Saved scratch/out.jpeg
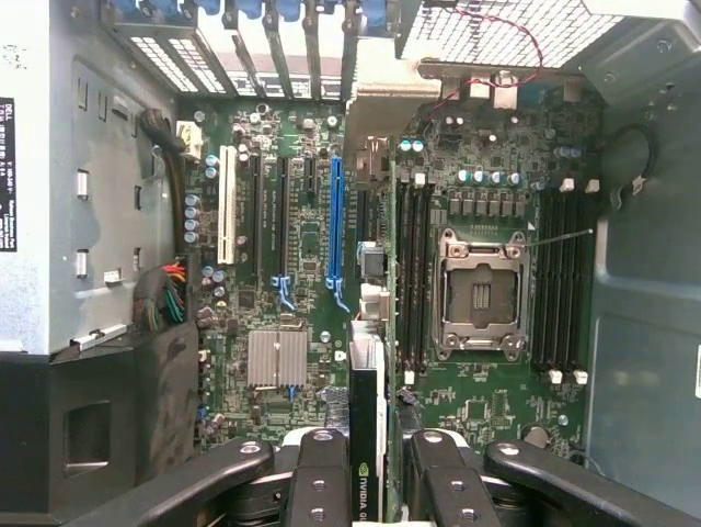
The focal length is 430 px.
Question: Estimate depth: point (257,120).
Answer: 32.5 centimetres

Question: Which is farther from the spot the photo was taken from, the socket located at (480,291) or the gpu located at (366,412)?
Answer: the socket

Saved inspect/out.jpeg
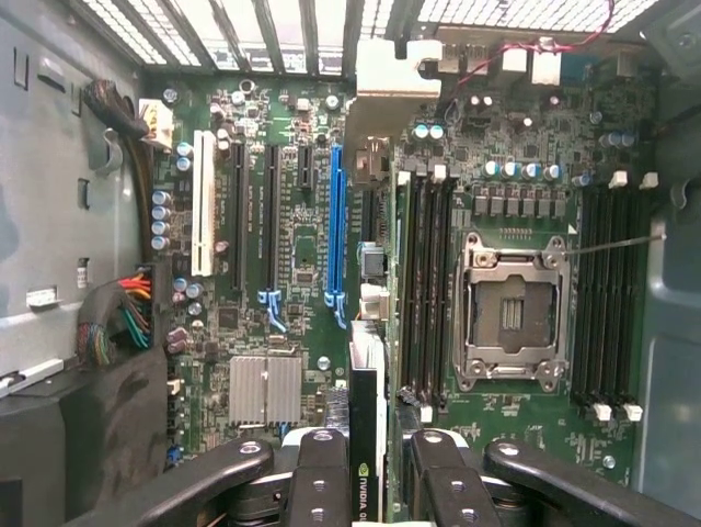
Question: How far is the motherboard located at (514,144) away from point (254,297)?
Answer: 19.3 centimetres

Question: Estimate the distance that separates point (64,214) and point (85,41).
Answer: 8.4 centimetres

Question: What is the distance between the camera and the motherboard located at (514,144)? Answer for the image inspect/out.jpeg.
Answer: 27.5 centimetres

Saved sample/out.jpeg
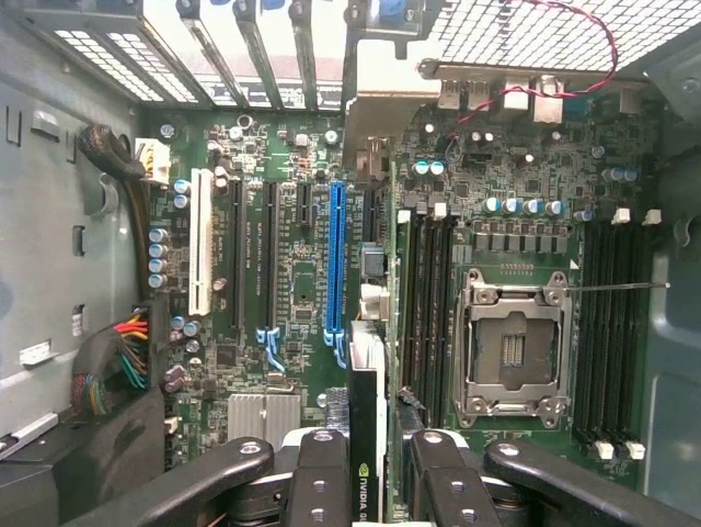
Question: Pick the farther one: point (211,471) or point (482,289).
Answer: point (482,289)

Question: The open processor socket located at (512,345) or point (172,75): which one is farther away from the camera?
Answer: the open processor socket located at (512,345)

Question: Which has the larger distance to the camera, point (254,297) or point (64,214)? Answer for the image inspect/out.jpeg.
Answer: point (254,297)

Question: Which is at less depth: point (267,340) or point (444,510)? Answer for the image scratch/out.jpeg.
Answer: point (444,510)

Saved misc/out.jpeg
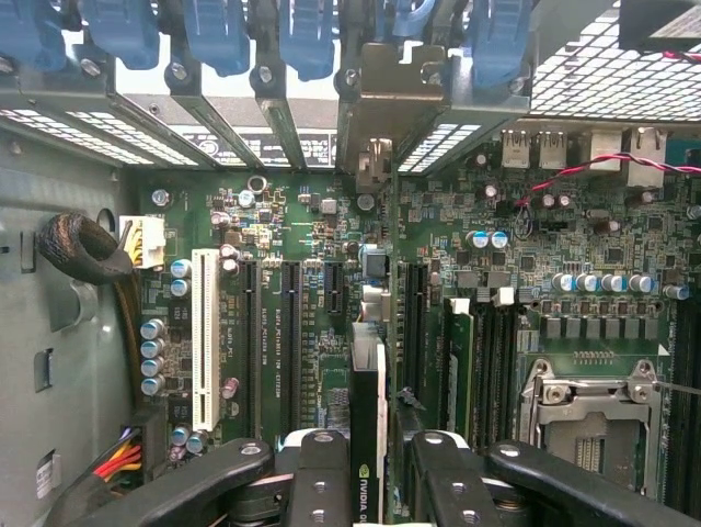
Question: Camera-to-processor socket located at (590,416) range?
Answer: 22.2 centimetres

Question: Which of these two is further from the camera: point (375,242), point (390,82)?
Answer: point (375,242)

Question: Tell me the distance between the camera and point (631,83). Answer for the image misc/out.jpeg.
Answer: 13.9 centimetres

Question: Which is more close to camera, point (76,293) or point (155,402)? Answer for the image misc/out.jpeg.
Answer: point (76,293)

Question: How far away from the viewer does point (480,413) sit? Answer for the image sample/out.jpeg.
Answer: 27.3 centimetres

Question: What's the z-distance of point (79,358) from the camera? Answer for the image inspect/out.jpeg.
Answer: 20.2 centimetres

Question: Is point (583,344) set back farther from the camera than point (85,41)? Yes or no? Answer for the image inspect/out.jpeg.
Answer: yes

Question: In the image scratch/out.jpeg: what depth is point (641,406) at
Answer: 28.7 centimetres

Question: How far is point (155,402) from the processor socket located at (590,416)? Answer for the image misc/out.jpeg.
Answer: 22.2 centimetres

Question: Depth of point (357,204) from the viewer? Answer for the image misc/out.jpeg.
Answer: 21.3 centimetres

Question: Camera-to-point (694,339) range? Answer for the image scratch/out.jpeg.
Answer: 24.7 centimetres

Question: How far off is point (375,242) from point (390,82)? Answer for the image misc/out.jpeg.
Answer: 12.0 centimetres

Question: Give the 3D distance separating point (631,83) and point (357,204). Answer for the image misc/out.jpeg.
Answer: 11.9 centimetres

